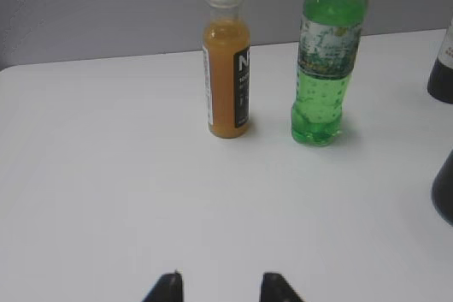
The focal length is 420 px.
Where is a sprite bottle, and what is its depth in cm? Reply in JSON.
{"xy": [331, 21], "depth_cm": 37.5}
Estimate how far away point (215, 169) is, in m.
0.464
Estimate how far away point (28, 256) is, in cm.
38.6
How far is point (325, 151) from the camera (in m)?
0.482
